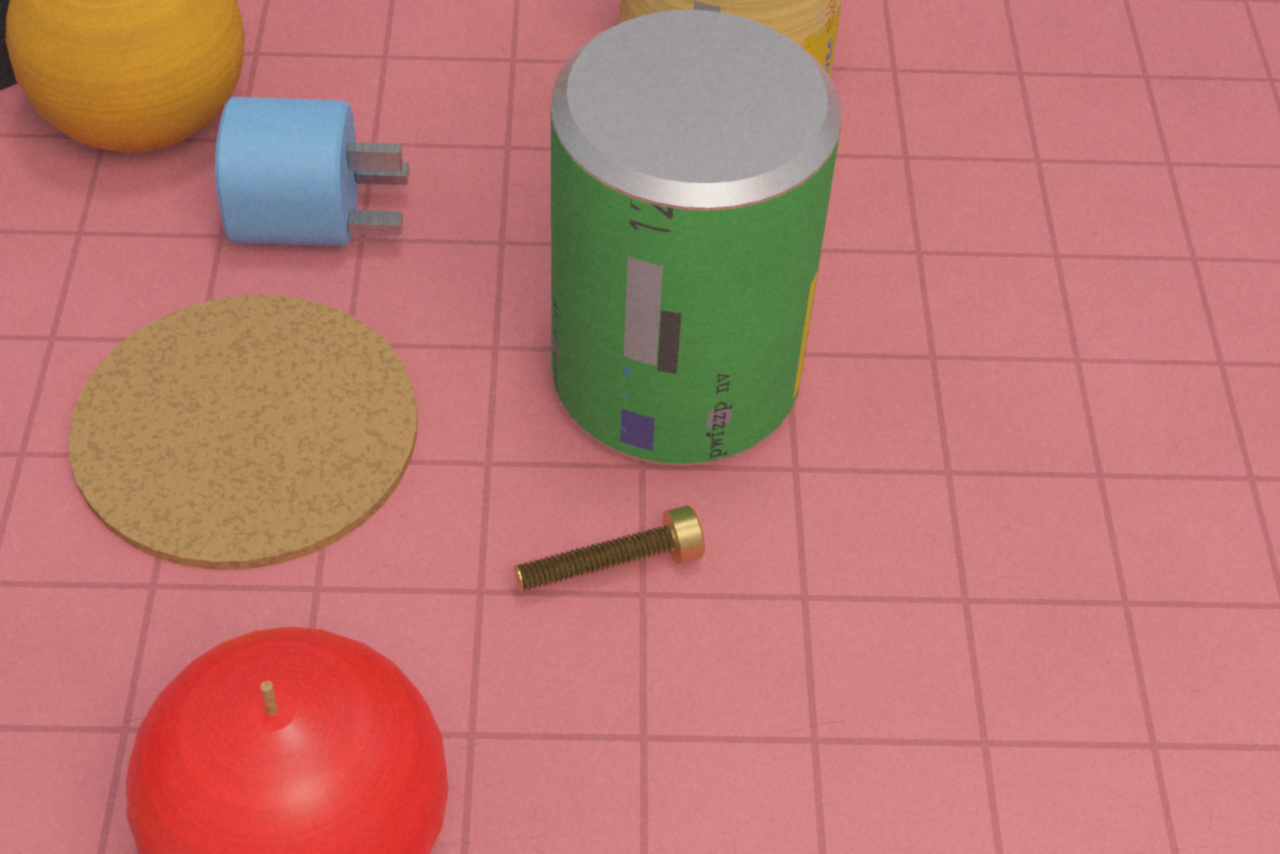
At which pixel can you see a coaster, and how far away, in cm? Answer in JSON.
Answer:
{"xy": [243, 432], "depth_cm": 53.3}

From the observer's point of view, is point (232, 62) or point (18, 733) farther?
point (232, 62)

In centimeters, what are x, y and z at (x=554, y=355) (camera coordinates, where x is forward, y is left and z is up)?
(53.6, 2.5, 2.1)

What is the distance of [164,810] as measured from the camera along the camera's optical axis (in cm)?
40.2

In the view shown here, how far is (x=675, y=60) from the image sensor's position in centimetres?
47.9

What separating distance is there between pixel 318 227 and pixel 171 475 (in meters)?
0.093

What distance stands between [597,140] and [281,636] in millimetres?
142

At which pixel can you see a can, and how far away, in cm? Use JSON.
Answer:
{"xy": [686, 231], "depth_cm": 45.8}

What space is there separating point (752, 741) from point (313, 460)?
14.8 cm

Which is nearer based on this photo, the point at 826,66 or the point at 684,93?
the point at 684,93

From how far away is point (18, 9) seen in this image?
569mm

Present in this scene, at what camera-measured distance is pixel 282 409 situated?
53.9cm

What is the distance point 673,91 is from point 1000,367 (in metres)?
0.152

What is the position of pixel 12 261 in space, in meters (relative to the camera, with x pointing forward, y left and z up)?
(0.577, 0.194, 0.051)

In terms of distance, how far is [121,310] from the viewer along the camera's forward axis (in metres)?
0.566

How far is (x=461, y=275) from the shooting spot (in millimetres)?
580

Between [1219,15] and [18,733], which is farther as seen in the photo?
[1219,15]

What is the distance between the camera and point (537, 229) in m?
0.594

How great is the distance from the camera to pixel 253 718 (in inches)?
15.87
